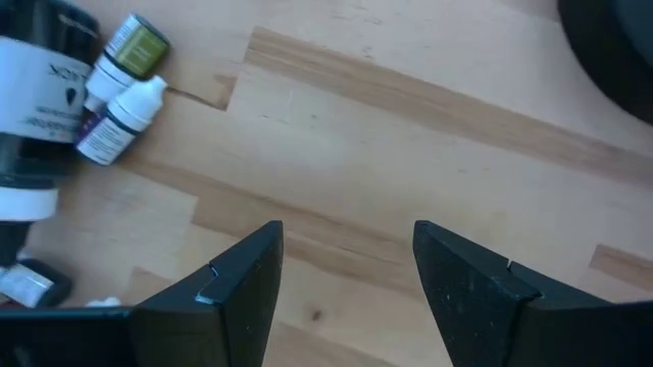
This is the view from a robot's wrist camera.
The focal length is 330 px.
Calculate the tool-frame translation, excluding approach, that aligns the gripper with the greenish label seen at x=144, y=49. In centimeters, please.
Move 9.1cm to the left and 6.0cm up.
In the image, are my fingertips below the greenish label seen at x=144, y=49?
Yes.
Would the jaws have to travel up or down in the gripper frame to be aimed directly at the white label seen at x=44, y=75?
You'd move up.
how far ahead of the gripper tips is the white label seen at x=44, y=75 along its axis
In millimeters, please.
47mm or so.
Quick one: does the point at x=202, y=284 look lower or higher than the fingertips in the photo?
The point at x=202, y=284 is lower in the photo.
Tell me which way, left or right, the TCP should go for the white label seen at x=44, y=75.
Pretty sure it's left.
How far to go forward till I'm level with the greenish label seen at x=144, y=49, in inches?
Something like 2.5in.
